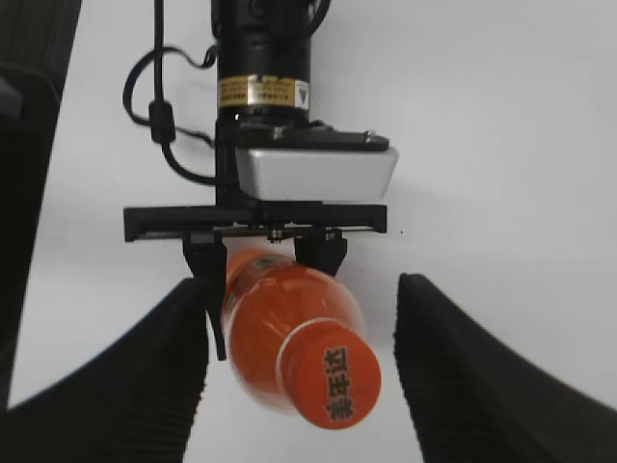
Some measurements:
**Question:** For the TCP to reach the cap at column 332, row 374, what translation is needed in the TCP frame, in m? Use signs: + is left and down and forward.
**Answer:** [-0.008, 0.031, 0.011]

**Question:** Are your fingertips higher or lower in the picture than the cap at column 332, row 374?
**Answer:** higher

